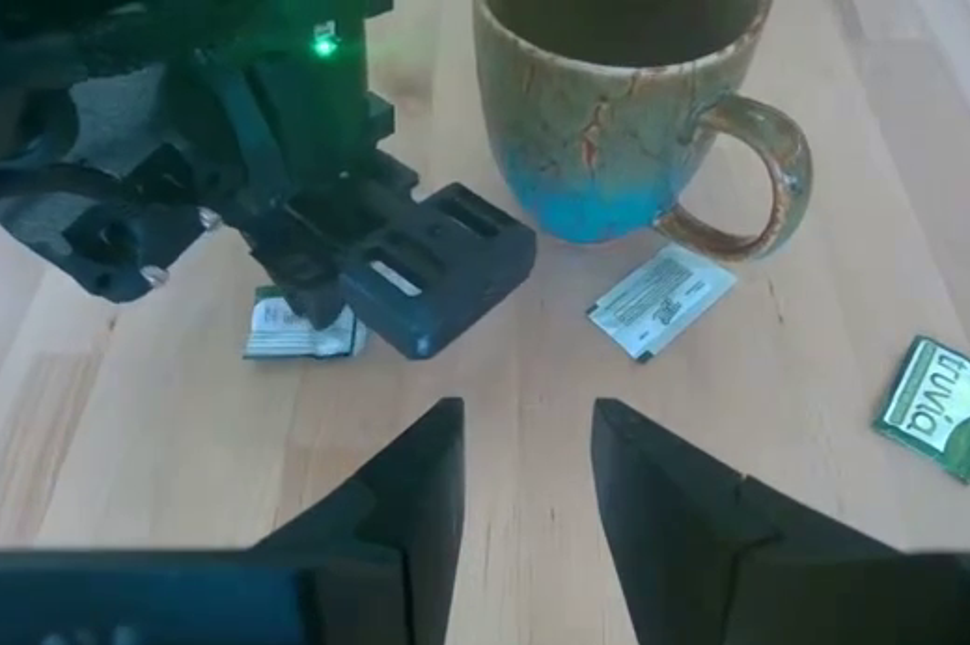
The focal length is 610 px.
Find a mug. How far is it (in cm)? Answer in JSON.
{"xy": [609, 73], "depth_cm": 18.3}
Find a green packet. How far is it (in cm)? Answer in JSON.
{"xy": [952, 397], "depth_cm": 23.7}
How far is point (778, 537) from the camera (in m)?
0.061
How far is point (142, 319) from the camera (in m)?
0.282
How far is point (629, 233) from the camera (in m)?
0.288
